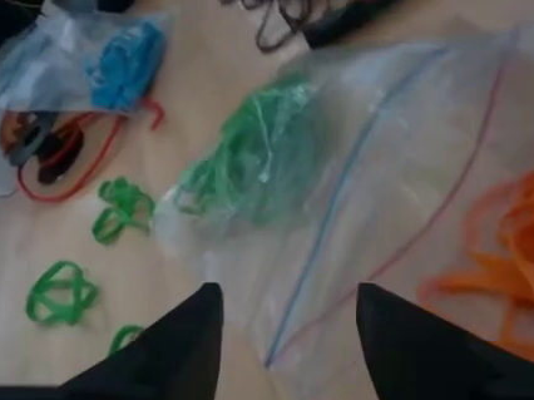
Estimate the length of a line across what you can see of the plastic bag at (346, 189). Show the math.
Physical size ≈ 18.8 cm
Endpoints: (233, 322), (480, 35)
Apparent size = √((480 − 233)² + (322 − 35)²) = 379 px
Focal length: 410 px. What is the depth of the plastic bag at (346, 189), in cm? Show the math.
Distance from the camera = focal length × physical size ÷ apparent size = 410 × 18.8 ÷ 379 = 20.3 cm
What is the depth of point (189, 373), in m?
0.072
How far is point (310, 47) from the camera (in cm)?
26.3
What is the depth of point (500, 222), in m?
0.152
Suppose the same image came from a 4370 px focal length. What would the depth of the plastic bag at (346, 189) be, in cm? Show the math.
Distance from the camera = focal length × physical size ÷ apparent size = 4370 × 18.8 ÷ 379 = 216.8 cm
